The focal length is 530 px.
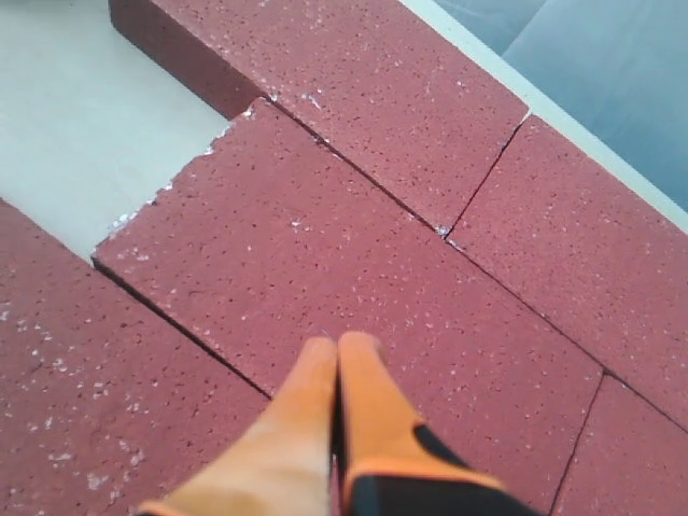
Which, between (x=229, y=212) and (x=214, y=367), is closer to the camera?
(x=214, y=367)

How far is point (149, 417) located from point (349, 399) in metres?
0.151

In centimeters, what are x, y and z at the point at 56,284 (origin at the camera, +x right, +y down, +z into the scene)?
(-11.7, 1.1, 21.9)

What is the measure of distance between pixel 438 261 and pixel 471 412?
7.5cm

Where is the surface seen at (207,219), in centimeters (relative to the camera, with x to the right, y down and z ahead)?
(-6.4, -1.8, 24.7)

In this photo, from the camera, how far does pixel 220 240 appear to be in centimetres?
24.6

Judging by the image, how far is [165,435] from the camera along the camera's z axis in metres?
0.214

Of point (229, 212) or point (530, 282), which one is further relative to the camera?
point (530, 282)

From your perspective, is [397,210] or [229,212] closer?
[229,212]

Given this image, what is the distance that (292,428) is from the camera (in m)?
0.080

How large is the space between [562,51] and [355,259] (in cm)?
28.8

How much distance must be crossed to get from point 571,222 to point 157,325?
0.766 feet

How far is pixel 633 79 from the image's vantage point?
0.409m

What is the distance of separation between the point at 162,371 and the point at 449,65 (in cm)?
23.9

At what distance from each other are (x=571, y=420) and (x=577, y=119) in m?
0.291

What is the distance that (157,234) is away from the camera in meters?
0.238

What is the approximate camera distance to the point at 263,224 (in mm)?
255

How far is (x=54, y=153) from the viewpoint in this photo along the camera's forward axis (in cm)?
28.2

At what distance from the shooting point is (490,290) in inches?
11.05

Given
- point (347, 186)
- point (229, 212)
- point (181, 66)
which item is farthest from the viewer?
point (181, 66)

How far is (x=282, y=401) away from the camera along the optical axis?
89 millimetres

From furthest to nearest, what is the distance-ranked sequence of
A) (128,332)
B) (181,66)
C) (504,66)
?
(504,66) > (181,66) > (128,332)

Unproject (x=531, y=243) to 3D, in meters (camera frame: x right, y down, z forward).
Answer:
(0.105, -0.008, 0.298)
